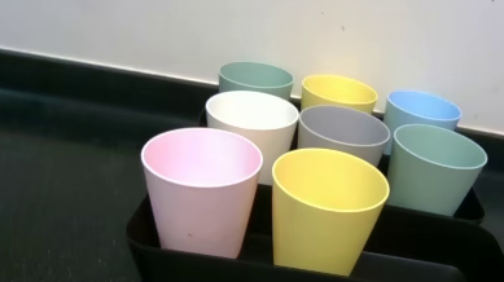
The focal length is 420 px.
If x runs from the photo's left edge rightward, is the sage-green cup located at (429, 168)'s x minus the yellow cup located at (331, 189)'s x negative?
no
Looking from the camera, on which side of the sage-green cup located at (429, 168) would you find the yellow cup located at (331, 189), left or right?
left
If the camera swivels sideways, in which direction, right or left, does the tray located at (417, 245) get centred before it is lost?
right
